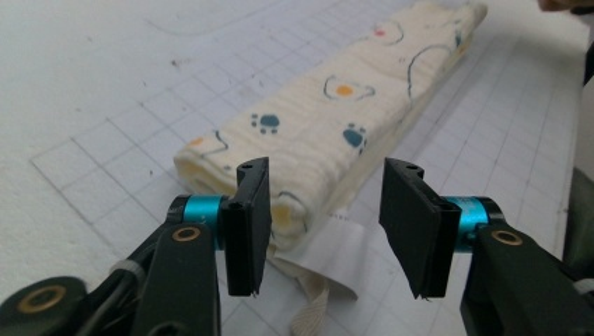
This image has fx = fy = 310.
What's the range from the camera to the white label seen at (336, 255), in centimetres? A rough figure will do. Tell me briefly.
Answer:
The white label seen at (336, 255) sits 14 centimetres from the camera.
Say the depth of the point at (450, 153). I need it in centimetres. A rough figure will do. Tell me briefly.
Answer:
The camera sees the point at (450, 153) at a depth of 21 centimetres.
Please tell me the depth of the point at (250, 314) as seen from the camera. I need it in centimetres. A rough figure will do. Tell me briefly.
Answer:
From the viewpoint of this photo, the point at (250, 314) is 12 centimetres away.
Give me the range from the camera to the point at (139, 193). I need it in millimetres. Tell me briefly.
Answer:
In camera coordinates, the point at (139, 193) has a depth of 144 millimetres.
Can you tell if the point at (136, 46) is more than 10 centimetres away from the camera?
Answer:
yes
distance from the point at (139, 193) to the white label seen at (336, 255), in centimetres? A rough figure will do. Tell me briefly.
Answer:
From the point at (139, 193) to the white label seen at (336, 255) it is 10 centimetres.
